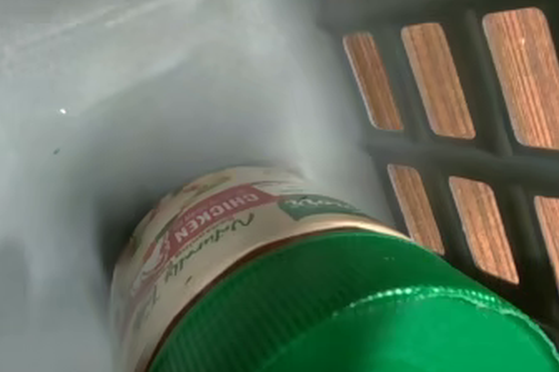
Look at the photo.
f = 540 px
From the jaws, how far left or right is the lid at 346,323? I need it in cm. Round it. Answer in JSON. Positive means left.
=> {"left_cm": -1}
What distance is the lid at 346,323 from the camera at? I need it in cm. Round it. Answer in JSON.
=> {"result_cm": 8}
